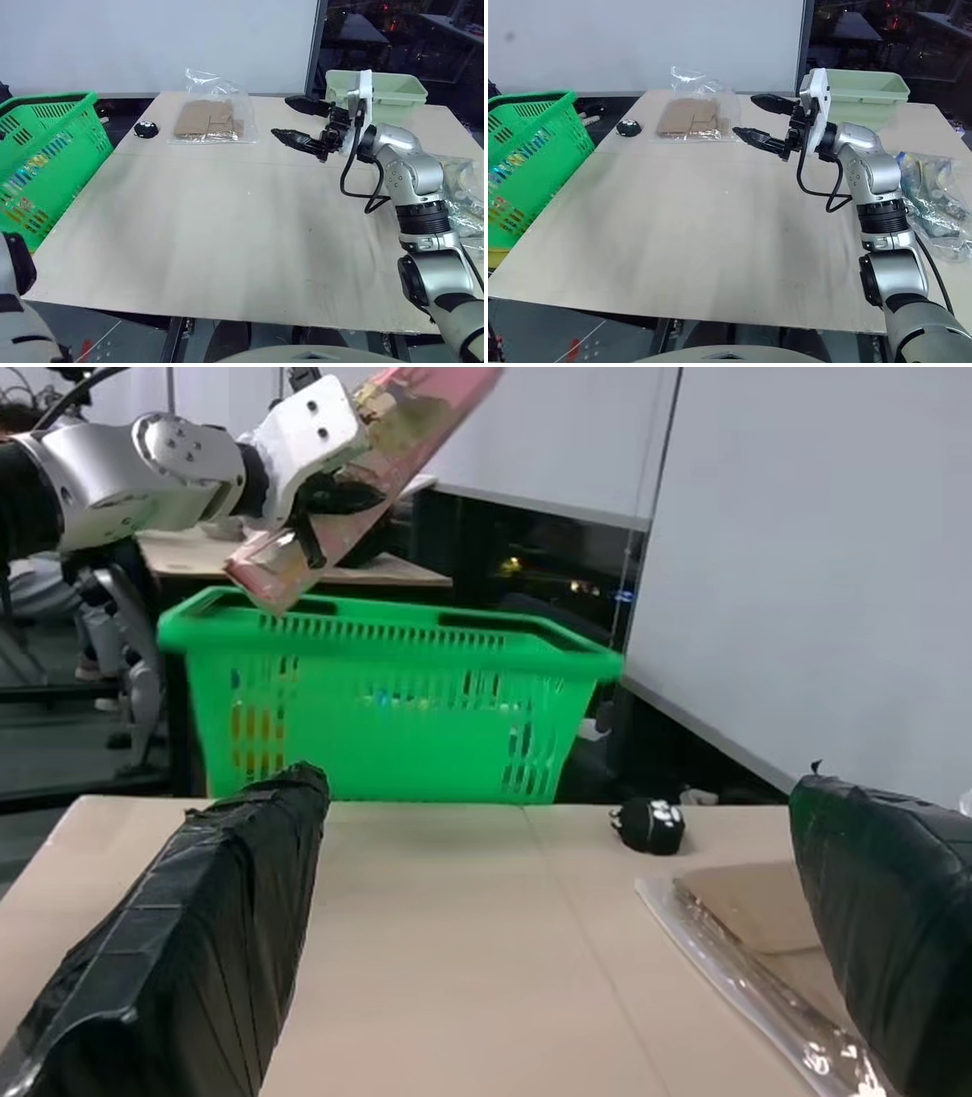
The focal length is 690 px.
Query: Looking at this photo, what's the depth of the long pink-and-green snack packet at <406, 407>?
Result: 45.3 centimetres.
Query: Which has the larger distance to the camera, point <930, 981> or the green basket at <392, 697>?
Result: The green basket at <392, 697>.
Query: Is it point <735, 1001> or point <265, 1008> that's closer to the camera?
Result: Point <265, 1008>.
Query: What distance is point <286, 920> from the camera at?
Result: 8.4 centimetres.
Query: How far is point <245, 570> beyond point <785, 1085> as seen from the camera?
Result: 10.3 centimetres.
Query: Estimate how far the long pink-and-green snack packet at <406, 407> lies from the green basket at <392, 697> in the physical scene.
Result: 23.2 centimetres.
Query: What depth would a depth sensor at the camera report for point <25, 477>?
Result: 32.6 centimetres.
